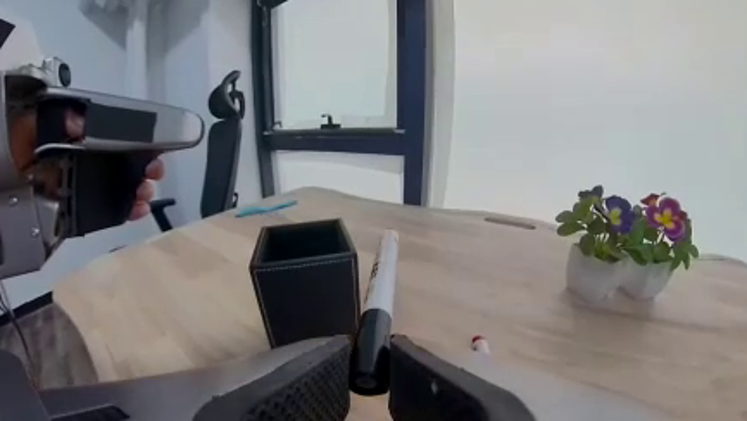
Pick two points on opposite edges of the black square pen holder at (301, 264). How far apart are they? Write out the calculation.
Real span ≈ 8.5 cm
Edge pixels: (254, 288), (358, 276)
Span in the image = √((358 − 254)² + (288 − 276)²) = 105 px
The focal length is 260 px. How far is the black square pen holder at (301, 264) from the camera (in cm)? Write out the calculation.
Depth = focal length × real span / span in the image = 260 × 8.5 / 105 = 21.0 cm
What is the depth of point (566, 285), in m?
0.327
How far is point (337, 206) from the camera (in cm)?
70.6
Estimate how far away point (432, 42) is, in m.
0.820
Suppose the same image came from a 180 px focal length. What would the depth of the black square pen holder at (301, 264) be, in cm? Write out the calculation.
Depth = focal length × real span / span in the image = 180 × 8.5 / 105 = 14.6 cm
